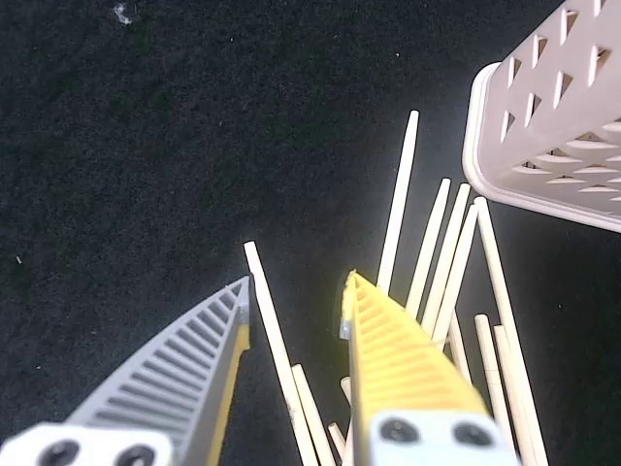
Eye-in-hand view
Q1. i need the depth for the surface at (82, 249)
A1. 18.7 centimeters

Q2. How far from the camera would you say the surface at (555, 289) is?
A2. 20.9 centimeters

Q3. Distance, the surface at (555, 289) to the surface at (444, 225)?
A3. 6.0 centimeters

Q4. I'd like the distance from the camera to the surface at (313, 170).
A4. 20.7 centimeters

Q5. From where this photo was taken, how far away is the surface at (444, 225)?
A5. 20.8 centimeters

